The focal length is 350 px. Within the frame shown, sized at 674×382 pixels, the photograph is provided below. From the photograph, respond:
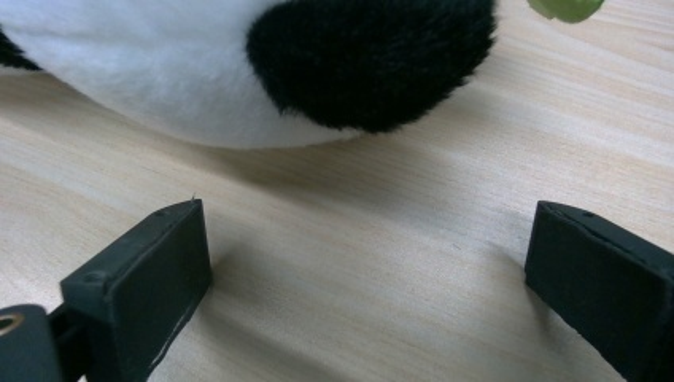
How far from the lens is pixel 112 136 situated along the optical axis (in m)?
0.148

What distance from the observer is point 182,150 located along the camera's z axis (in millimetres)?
143

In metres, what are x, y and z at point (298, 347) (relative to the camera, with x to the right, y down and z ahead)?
(-0.012, 0.051, 0.112)

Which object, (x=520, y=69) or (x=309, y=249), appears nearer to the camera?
(x=309, y=249)

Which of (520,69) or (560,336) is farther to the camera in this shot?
(520,69)

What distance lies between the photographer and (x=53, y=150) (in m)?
0.145

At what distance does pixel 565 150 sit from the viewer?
0.451ft

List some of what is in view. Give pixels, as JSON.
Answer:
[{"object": "panda", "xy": [239, 64]}]

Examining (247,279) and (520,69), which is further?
(520,69)

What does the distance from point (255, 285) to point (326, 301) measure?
26 mm

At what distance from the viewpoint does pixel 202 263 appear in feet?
0.304

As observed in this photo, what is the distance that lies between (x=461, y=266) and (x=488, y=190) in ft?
0.107

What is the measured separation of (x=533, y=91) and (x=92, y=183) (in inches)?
7.44

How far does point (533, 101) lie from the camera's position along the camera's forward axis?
0.148 meters

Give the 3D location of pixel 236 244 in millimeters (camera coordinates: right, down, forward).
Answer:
(-37, 20, 127)

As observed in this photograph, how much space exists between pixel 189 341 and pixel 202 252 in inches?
1.59

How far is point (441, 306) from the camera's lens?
0.115 metres

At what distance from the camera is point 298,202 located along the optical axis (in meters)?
0.133
